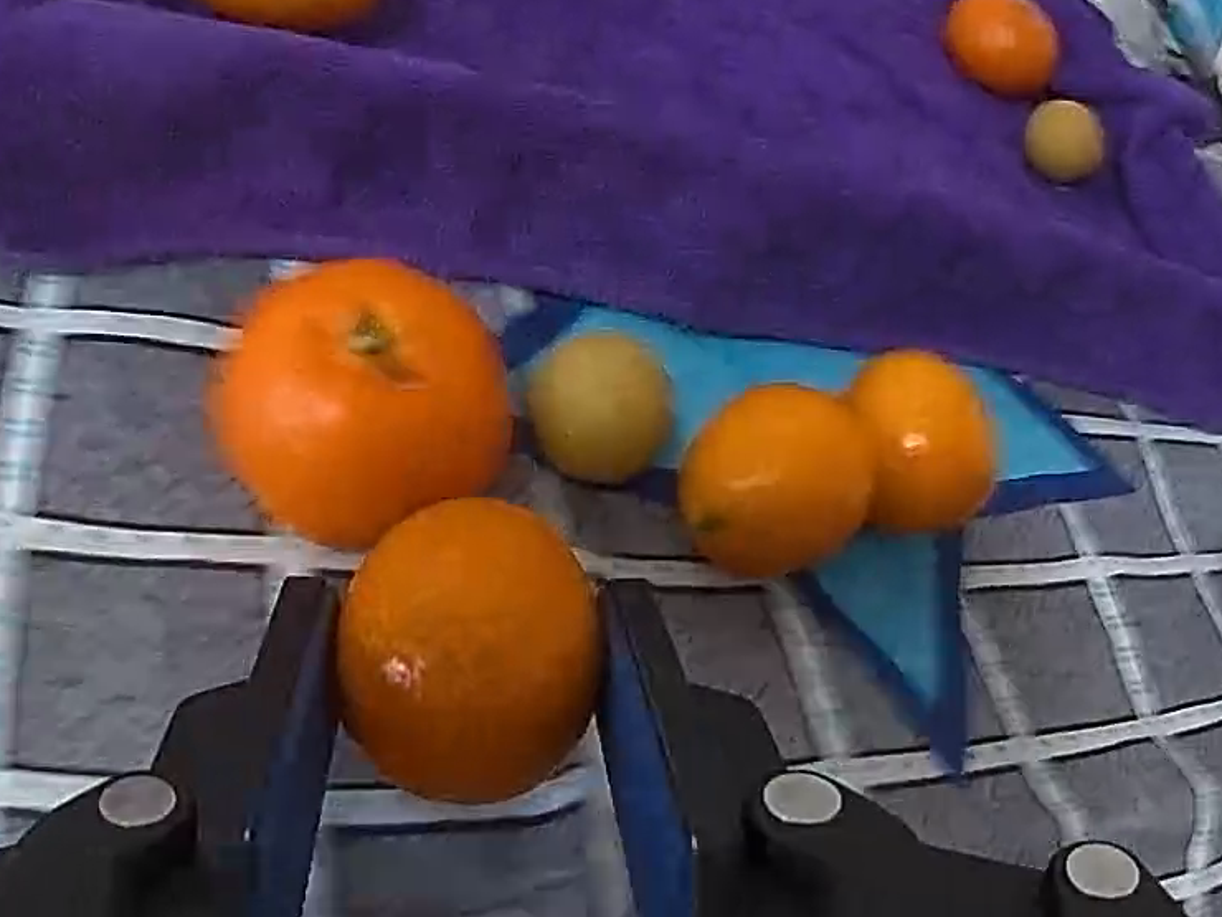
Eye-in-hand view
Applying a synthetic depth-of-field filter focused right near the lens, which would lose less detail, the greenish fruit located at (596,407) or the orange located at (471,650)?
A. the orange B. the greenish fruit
A. the orange
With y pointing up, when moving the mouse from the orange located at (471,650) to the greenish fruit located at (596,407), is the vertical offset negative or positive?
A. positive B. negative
A. positive
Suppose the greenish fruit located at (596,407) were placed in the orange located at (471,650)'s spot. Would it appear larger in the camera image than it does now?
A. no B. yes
B. yes
